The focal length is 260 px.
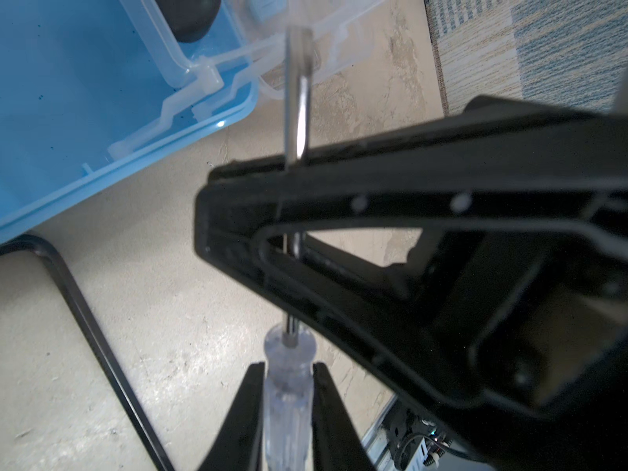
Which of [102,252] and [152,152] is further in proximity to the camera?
[102,252]

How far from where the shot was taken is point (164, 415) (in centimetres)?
17.3

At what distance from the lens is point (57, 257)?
0.132 meters

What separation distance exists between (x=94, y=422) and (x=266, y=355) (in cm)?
15.0

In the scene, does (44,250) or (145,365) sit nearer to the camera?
(44,250)

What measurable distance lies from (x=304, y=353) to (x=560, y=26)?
0.599 meters

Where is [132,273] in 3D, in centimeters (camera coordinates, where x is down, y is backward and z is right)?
(2.3, -16.1, -11.9)

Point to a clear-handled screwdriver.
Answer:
[288,391]

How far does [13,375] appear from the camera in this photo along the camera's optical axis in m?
0.123

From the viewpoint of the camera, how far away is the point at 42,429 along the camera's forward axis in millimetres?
131

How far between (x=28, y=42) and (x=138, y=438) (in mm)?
229

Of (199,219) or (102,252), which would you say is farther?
(102,252)

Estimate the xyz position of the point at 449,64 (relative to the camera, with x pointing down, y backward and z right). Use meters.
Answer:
(-0.306, -0.524, 0.255)

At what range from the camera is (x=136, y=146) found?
0.364ft

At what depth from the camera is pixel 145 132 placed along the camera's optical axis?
11.0 centimetres

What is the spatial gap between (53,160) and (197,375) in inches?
6.22

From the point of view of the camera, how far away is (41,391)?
131 mm

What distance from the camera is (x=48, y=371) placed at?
0.436 feet
